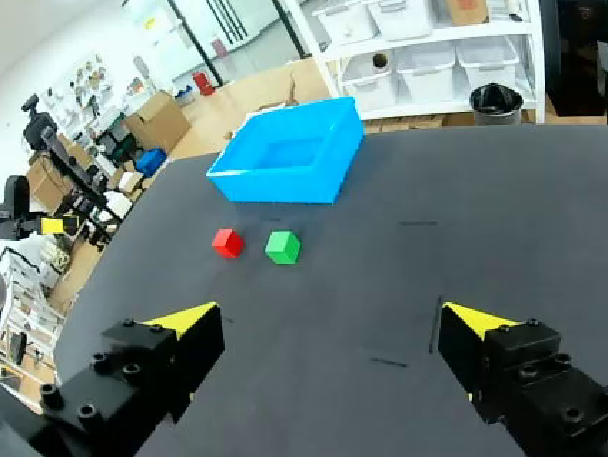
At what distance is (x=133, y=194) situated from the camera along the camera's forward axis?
293.5 cm

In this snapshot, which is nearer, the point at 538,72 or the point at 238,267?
the point at 238,267

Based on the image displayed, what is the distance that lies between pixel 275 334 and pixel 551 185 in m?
0.360

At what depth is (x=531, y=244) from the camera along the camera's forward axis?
0.783 feet

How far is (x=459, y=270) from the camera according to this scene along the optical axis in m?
0.268

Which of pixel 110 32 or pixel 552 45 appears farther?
pixel 110 32

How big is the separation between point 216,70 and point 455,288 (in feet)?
14.493

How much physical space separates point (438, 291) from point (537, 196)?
159mm

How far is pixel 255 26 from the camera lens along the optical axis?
3120 mm

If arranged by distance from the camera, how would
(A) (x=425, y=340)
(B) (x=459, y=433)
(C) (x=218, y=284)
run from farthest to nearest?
(C) (x=218, y=284) → (A) (x=425, y=340) → (B) (x=459, y=433)

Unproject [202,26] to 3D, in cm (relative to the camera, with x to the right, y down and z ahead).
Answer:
(-147.1, -264.2, 325.1)

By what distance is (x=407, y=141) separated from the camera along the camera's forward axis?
0.422 meters

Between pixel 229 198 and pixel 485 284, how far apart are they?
429 mm

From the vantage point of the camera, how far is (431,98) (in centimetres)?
134.0

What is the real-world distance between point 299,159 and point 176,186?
14.03 inches

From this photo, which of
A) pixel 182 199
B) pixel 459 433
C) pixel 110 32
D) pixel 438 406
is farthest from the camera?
pixel 110 32

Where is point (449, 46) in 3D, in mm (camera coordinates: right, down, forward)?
(736, -942, 1229)

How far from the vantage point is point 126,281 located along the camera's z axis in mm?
547

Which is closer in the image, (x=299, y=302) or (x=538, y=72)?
(x=299, y=302)

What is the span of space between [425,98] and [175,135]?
2.920 meters

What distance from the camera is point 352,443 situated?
21.6 centimetres

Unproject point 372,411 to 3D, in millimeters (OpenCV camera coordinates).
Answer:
(54, 164, 227)

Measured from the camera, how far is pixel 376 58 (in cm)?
127.1
